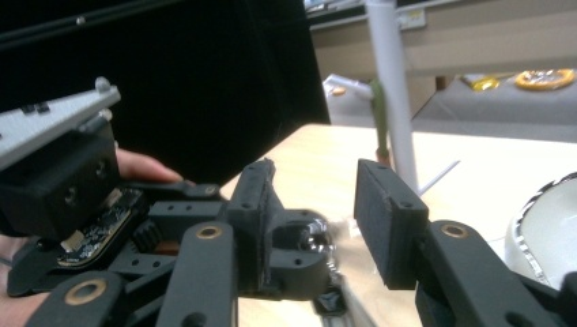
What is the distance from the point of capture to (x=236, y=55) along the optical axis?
1172mm

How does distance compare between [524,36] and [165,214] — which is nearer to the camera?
[165,214]

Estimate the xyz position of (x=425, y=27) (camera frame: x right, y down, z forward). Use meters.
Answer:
(0.667, -0.660, 1.416)

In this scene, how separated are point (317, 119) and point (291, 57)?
29.3 cm

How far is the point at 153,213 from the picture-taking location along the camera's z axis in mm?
150

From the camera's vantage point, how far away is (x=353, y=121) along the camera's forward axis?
2.067 m

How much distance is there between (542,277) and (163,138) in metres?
1.009

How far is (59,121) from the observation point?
0.126m

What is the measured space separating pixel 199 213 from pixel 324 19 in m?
1.734

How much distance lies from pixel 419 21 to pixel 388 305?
1501mm

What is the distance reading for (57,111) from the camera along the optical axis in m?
0.135

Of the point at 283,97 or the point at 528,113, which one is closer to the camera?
the point at 283,97

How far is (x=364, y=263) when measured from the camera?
1.108ft

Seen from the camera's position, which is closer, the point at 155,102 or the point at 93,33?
the point at 93,33

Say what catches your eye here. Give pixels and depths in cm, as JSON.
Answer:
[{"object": "clasp", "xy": [320, 241], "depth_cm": 12.9}]

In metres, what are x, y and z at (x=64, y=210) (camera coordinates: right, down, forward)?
(-0.095, 0.020, 0.125)

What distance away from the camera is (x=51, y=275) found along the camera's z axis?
12.2 centimetres

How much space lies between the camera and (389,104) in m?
0.238
